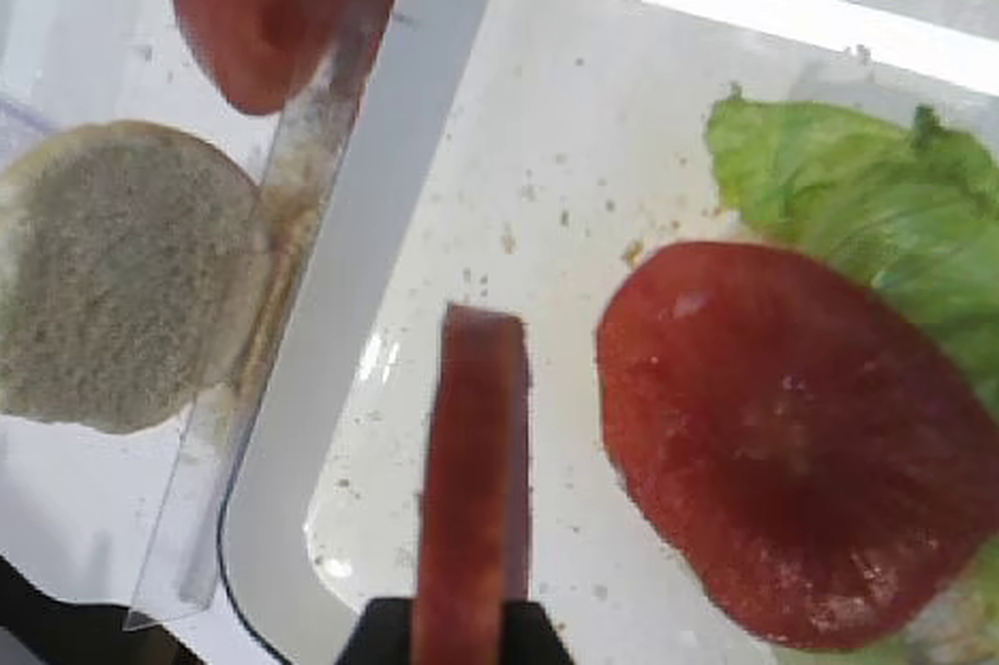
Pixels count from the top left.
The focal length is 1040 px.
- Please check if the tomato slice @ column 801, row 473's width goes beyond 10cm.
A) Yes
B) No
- B) No
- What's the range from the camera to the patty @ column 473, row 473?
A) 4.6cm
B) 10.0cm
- B) 10.0cm
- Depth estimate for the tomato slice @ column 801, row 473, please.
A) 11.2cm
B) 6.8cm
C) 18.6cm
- C) 18.6cm
